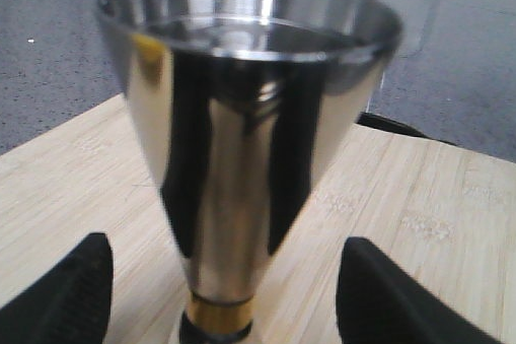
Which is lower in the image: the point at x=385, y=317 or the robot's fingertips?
The point at x=385, y=317.
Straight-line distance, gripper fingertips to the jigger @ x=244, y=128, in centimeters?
Approx. 5.8 cm.
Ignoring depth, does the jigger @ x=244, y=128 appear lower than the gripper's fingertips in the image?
No.
